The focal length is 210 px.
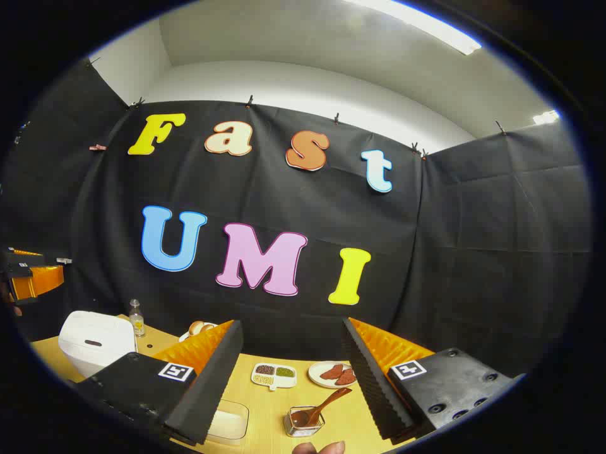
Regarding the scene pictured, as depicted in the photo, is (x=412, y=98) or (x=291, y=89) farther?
(x=412, y=98)

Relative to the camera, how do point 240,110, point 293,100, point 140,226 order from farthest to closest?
point 293,100 > point 240,110 > point 140,226

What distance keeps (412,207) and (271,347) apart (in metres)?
1.098

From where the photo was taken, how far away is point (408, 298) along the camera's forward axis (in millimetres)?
886

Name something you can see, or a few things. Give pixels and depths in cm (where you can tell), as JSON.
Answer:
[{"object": "small clear holder", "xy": [303, 422]}, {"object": "clear shallow tray", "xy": [227, 422]}, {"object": "plate", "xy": [317, 375], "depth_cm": 55.3}, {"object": "tabletop", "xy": [271, 410]}, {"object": "wooden spoon", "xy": [322, 403]}]

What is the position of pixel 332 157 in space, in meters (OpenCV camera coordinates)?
(0.151, -0.398, 0.951)

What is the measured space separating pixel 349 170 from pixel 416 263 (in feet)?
2.137

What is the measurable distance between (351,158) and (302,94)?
2.154ft

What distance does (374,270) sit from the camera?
0.902 meters

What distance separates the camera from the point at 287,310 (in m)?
0.803

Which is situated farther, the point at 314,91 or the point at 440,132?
the point at 440,132

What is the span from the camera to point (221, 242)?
79.7cm

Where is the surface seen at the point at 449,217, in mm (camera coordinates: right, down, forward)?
(762, -63, 843)

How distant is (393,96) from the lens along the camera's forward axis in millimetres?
1238

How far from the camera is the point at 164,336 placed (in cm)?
58.3

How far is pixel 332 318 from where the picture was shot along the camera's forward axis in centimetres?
83.3

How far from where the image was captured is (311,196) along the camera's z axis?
89.3cm

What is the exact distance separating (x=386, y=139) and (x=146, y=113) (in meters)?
1.412
